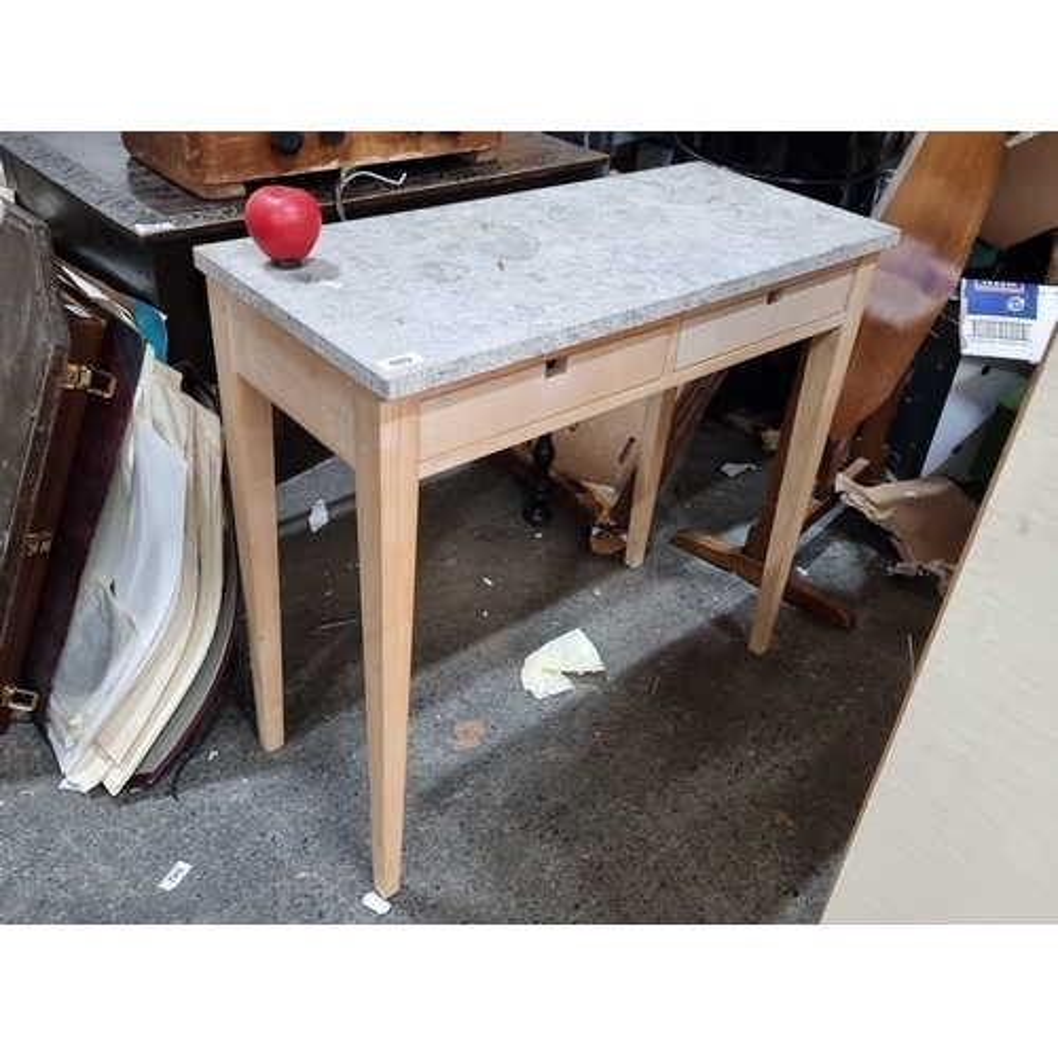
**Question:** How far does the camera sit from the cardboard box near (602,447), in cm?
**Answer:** Approx. 264.0 cm

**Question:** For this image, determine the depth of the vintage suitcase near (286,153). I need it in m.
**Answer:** Approx. 2.153 m

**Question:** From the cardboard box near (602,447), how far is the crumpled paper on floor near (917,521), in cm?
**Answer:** Approx. 57.6 cm

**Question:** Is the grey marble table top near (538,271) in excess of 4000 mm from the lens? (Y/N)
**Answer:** N

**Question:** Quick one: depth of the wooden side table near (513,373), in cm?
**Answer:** Approx. 167.1 cm

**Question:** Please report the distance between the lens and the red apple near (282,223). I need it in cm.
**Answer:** Approx. 168.1 cm

